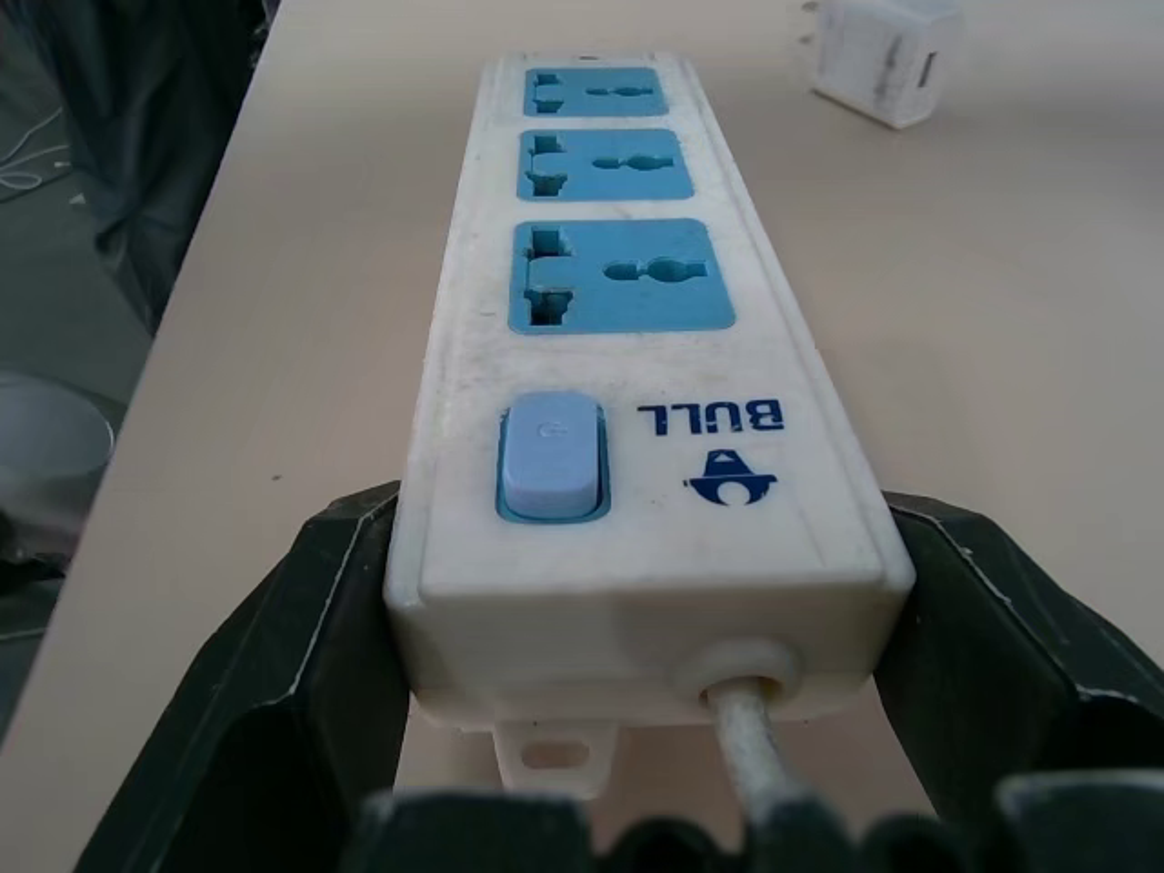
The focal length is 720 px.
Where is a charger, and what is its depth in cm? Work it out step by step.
Pixel: (884, 55)
Endpoints: (815, 64), (952, 64)
Size in pixels = 952 - 815 = 137 px
Real size ≈ 4.4 cm
Distance from the camera = focal length × real size / size in pixels = 720 × 4.4 / 137 = 23.1 cm
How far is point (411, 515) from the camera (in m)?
0.077
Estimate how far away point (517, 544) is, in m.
0.073
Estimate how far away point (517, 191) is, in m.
0.129
